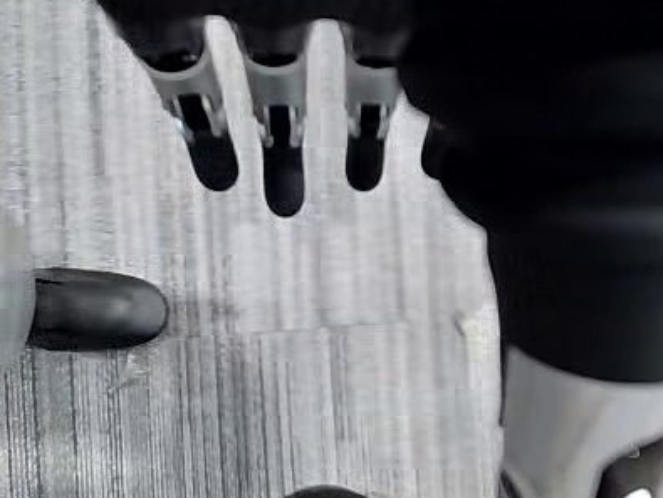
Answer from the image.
Less than 5 centimeters from the camera: is that where the point at [536, 381] is? (yes/no)
Answer: no
Find the depth of the point at [101, 363]. Tell me briefly.
Answer: Depth: 44.3 centimeters.
What's the camera depth reading for the point at [388, 393]? Tell me briefly.
Answer: The point at [388, 393] sits about 54.3 centimeters away.
Estimate the distance that separates the point at [536, 381] and the point at [274, 260]. Tell me briefly.
Answer: Roughly 45.6 centimeters.
Which one is closer to the lens, the point at [452, 190] or the point at [49, 84], in this image? Tell me briefly.
Answer: The point at [452, 190] is closest.
How far is it from the point at [49, 84] over to the point at [452, 190]? Tell me briefly.
Answer: It's about 49.2 centimeters.
From the point at [388, 393], how far is the point at [279, 384]? Tell me briefly.
Answer: Around 12.5 centimeters, point to point.
How far does the point at [274, 260] lie from the point of view of this shot? Tell me briefly.
Answer: Around 51.6 centimeters.
